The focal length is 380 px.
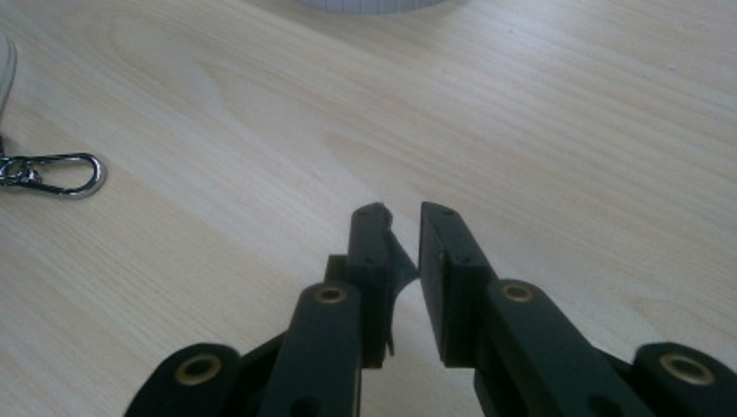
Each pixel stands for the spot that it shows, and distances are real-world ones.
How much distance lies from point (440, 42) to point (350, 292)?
170mm

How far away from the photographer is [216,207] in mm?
165

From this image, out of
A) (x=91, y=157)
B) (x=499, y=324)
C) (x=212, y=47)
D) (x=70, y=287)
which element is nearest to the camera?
(x=499, y=324)

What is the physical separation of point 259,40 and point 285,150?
0.239ft

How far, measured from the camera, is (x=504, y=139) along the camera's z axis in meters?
0.17

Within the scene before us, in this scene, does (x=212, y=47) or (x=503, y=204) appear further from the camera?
(x=212, y=47)

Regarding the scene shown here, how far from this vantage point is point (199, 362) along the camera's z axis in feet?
0.20

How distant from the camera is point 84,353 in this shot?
0.14 m

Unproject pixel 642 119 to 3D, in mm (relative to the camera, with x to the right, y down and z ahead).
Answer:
(130, -43, 177)

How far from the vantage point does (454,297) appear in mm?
77

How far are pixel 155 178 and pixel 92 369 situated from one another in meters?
0.08

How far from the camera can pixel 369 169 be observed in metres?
0.17

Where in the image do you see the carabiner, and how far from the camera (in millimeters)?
(59, 174), 174 millimeters

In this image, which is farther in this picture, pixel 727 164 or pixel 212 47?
pixel 212 47

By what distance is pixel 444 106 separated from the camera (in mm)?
183

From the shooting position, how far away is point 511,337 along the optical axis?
60mm

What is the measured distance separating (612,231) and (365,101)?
12.4 centimetres

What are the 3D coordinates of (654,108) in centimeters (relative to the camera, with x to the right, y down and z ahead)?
(13.8, -4.9, 17.9)
